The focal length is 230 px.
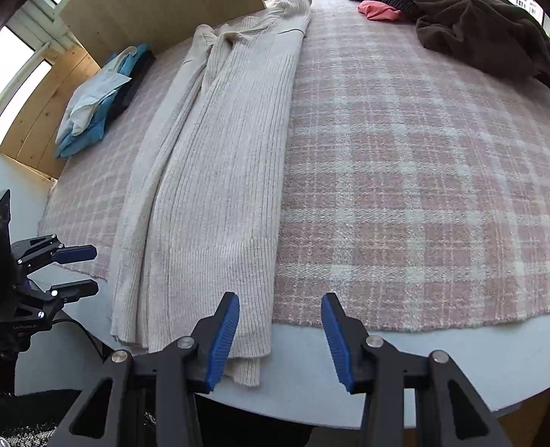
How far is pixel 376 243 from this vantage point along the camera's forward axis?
131 mm

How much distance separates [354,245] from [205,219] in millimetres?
109

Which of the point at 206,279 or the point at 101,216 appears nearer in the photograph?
the point at 206,279

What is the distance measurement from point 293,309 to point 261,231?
55 mm

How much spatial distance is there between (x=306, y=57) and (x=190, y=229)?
229 mm

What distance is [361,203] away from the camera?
143 mm

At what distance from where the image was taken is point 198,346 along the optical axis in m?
0.073

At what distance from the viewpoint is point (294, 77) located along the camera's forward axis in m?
0.209

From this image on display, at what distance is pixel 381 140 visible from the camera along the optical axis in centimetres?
15.4

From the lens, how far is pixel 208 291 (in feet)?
0.507

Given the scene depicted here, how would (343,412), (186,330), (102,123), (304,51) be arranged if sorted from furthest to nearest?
1. (102,123)
2. (304,51)
3. (186,330)
4. (343,412)

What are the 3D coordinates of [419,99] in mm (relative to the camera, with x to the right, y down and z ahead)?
(127, -114, 156)

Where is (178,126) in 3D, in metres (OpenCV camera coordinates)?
(-0.110, -0.112, 0.232)

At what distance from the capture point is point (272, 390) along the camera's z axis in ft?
0.398

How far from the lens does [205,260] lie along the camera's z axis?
16.2 centimetres

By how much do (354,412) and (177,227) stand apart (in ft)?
0.607

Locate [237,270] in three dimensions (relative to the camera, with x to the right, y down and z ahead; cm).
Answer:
(-2.5, 3.1, 15.2)

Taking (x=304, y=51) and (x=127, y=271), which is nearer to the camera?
(x=127, y=271)

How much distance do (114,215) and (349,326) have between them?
0.290 meters

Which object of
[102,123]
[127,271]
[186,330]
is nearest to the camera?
[186,330]

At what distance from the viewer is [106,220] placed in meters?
0.250

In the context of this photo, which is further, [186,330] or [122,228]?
[122,228]

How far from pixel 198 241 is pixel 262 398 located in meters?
0.122
